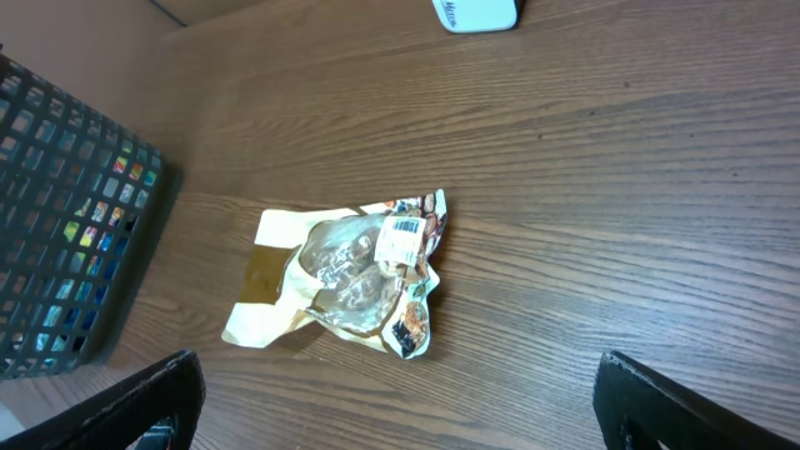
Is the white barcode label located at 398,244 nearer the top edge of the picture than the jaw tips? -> Yes
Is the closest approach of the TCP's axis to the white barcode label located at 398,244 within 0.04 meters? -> No
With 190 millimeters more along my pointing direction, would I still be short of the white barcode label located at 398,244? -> Yes
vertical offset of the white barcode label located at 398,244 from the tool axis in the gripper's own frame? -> Down 0.097 meters
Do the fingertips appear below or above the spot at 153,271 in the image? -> Below
